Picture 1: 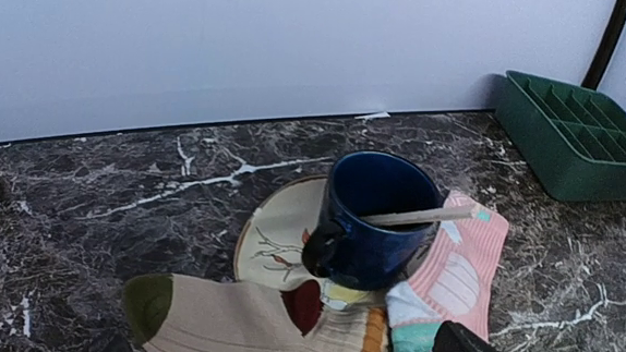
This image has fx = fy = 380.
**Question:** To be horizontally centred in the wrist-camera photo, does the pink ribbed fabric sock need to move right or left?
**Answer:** Left

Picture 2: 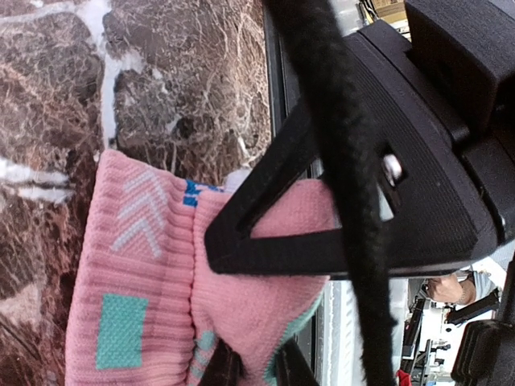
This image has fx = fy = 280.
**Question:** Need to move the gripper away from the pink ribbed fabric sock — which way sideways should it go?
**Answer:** Right

